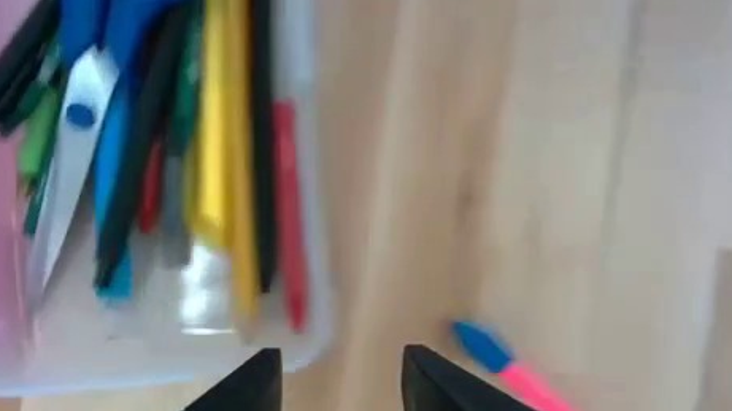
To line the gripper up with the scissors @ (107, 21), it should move 77 millimetres to the left and 80 millimetres up.
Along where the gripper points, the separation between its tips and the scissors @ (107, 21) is 101 millimetres.
